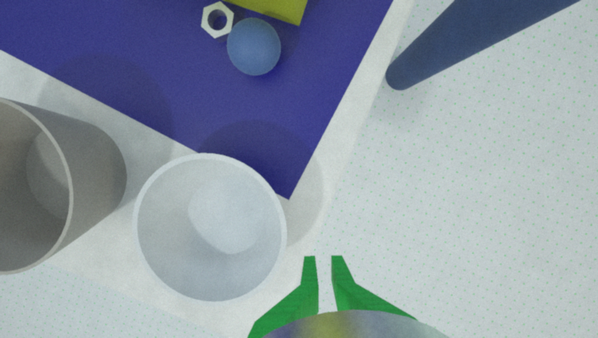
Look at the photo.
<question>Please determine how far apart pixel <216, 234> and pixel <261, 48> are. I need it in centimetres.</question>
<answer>16.7 cm</answer>
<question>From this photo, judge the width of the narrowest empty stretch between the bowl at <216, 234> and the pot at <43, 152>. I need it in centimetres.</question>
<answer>3.0 cm</answer>
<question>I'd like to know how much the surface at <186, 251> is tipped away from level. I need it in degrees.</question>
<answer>57°</answer>
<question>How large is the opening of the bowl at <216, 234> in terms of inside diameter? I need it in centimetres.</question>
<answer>11.6 cm</answer>
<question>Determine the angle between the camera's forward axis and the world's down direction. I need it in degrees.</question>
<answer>8°</answer>
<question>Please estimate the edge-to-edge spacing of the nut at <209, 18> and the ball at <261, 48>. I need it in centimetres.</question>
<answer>0.6 cm</answer>
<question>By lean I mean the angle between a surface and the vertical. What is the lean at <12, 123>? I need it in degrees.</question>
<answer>11°</answer>
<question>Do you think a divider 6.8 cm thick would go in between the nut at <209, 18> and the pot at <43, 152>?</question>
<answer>yep</answer>
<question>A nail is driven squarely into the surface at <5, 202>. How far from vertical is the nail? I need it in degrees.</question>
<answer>79°</answer>
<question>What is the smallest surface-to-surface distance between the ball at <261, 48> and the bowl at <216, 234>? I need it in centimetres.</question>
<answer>7.0 cm</answer>
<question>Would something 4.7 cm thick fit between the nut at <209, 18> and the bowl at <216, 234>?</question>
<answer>yep</answer>
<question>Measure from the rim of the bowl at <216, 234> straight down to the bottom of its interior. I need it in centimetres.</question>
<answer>4.2 cm</answer>
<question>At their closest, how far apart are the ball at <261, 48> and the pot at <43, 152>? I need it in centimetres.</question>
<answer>13.1 cm</answer>
